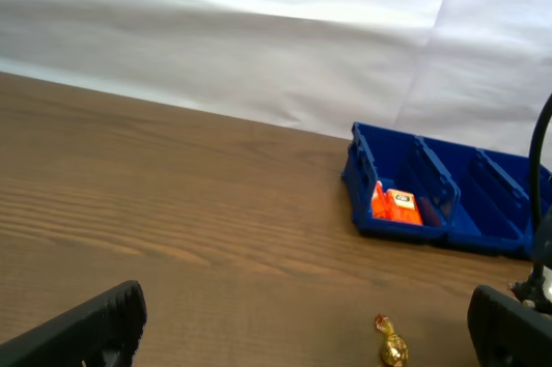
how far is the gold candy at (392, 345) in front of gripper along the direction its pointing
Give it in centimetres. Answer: 11.5 cm
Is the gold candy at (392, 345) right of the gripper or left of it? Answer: right
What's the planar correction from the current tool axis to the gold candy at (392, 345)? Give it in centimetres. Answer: 6.7 cm right, then 16.4 cm down
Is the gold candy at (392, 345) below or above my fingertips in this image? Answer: below
